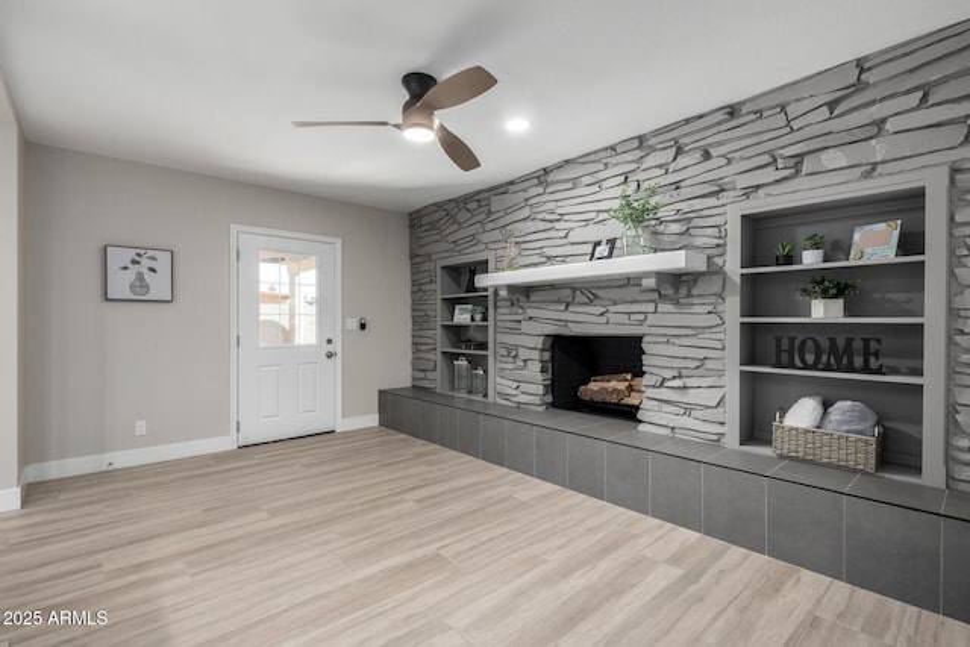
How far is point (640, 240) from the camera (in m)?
3.27
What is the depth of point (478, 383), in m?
4.98
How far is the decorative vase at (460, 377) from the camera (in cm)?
518.0
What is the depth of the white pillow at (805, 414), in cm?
266.6
